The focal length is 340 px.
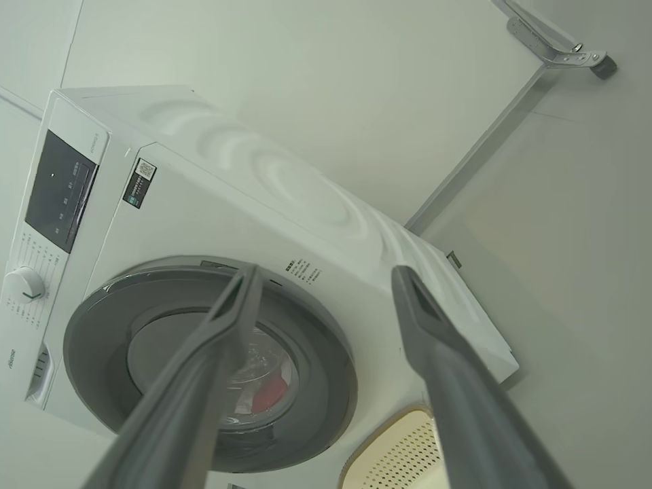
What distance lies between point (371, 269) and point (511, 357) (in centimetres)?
31.2

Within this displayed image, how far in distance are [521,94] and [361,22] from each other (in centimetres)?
47.8

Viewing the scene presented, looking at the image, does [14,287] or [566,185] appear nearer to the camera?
[14,287]

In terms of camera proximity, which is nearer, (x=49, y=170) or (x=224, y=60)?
(x=49, y=170)

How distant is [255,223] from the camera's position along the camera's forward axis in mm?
446

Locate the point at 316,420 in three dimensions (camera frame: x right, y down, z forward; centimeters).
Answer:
(-1.7, 31.5, 57.1)

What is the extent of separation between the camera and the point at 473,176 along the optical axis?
1086mm

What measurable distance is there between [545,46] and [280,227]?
90.4cm

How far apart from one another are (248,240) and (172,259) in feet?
0.365

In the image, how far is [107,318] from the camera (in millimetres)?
479

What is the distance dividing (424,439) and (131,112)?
2.276 feet

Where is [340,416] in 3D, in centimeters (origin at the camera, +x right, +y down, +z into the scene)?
(2.6, 30.3, 56.3)

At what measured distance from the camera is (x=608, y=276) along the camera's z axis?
1.752ft

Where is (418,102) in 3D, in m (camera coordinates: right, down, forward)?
(0.253, -0.389, 0.949)

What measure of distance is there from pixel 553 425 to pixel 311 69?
3.053 feet

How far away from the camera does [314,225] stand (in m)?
0.537

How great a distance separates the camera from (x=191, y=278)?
1.498ft

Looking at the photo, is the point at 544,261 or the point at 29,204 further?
the point at 544,261

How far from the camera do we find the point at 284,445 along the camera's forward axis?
60.2cm

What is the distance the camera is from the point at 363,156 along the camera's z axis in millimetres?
1006

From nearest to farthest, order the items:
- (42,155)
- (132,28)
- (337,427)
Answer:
(42,155) < (337,427) < (132,28)

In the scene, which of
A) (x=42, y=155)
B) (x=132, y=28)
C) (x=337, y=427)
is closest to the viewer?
(x=42, y=155)

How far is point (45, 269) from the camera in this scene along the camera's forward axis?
45.3 cm
